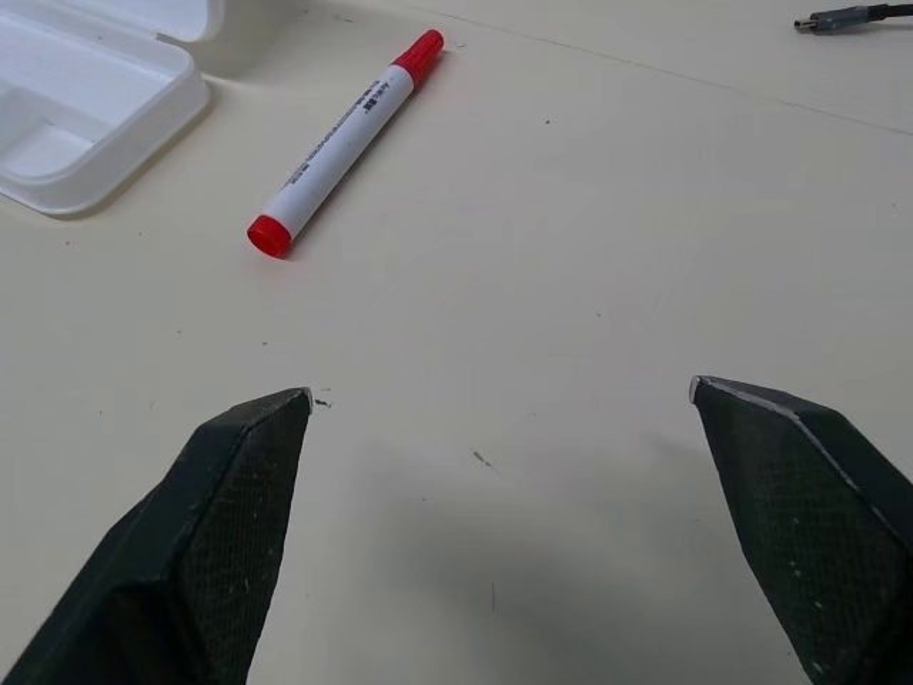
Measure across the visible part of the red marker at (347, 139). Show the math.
Actual size ≈ 1.4 cm
Edge pixels: (332, 127), (363, 153)
Apparent size = √((363 − 332)² + (153 − 127)²) = 40 px
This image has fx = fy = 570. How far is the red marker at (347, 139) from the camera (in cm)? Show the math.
Distance from the camera = focal length × actual size ÷ apparent size = 570 × 1.4 ÷ 40 = 19.9 cm
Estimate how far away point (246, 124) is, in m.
0.22
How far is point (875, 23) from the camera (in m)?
0.24
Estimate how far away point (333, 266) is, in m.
0.18
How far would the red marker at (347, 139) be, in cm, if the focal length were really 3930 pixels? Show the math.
Distance from the camera = focal length × actual size ÷ apparent size = 3930 × 1.4 ÷ 40 = 137.6 cm
